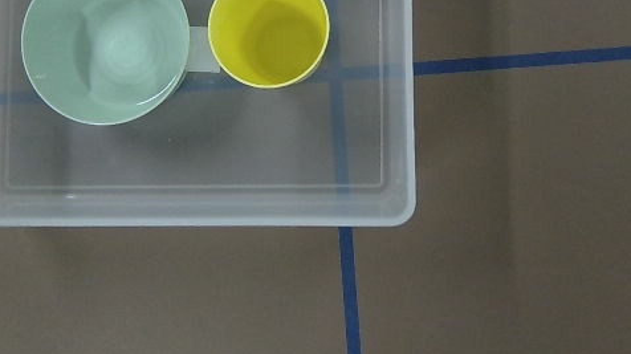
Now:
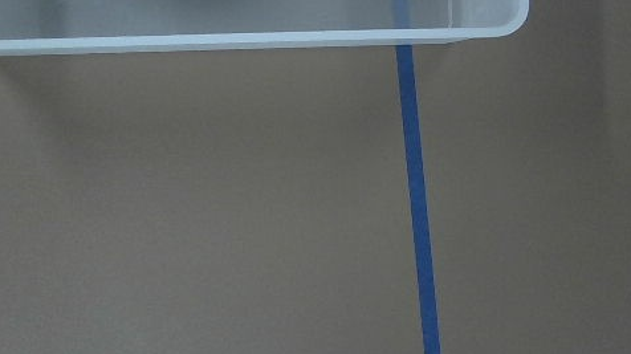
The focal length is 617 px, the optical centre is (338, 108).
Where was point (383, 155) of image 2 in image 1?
[324, 289]
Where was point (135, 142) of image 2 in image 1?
[123, 272]
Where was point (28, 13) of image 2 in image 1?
[41, 165]
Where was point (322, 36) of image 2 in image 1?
[256, 222]
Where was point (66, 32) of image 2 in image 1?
[71, 181]
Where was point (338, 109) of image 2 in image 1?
[288, 249]
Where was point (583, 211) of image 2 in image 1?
[492, 342]
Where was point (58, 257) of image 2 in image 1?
out of view
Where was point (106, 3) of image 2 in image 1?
[103, 158]
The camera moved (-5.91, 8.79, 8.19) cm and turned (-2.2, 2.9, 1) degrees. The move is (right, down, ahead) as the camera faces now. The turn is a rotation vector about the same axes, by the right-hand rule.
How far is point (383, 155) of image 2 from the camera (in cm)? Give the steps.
Match in image 1: (324, 289)
Lens distortion: small
Corrected for the turn = (324, 289) rotated by (2.2, -2.9, -1) degrees = (296, 264)
Disparity in y = 264 - 155 = 109 px
Pixels from centre = 264 - 108 = 156 px
Depth = (focal length * move down - pixels from centre * move ahead) / disparity = (617 * 8.79 - 156 * 8.19) / 109 = (5423.43 - 1277.64) / 109 = 4145.79 / 109 = 38.0 cm
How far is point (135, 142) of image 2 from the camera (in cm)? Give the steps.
Match in image 1: (123, 272)
Lens distortion: small
Corrected for the turn = (123, 272) rotated by (2.2, -2.9, -1) degrees = (92, 254)
Disparity in y = 254 - 142 = 112 px
Pixels from centre = 254 - 108 = 146 px
Depth = (focal length * move down - pixels from centre * move ahead) / disparity = (617 * 8.79 - 146 * 8.19) / 112 = (5423.43 - 1195.74) / 112 = 4227.69 / 112 = 37.7 cm
